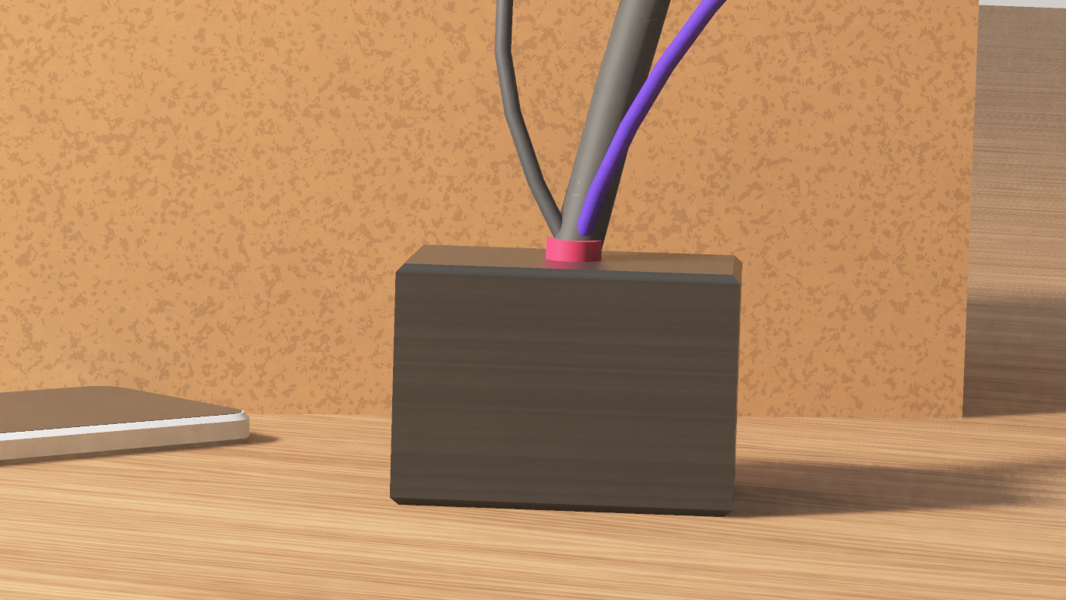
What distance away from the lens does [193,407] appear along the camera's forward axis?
3.610 ft

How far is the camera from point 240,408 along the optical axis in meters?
1.153

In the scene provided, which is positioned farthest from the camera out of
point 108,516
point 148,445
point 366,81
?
point 366,81

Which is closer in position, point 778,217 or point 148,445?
point 148,445

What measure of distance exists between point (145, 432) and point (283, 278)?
3.82 inches

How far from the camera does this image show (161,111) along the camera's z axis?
1.140m

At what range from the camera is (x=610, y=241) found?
3.827 ft

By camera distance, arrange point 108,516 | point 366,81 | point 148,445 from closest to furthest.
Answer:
point 108,516
point 148,445
point 366,81

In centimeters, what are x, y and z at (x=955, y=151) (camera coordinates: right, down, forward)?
(12.3, -4.3, 118.2)

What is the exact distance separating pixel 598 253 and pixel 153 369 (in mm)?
189

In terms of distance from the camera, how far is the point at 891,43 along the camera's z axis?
1175mm

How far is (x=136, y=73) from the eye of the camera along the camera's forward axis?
3.732ft

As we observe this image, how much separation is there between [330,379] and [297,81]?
8.5 cm

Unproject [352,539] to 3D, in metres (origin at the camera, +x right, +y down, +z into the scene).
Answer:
(-0.042, 0.055, 0.939)

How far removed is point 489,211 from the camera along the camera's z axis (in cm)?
115.9

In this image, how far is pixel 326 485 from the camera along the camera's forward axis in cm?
102.2

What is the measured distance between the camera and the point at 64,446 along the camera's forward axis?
1.052m

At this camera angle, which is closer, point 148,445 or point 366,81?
point 148,445

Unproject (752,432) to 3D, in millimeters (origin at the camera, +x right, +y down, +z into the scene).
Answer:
(62, 37, 1145)

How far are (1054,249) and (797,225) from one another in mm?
619

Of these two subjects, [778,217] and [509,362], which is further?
[778,217]

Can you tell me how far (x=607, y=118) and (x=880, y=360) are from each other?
195 mm

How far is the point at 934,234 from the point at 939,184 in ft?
0.048
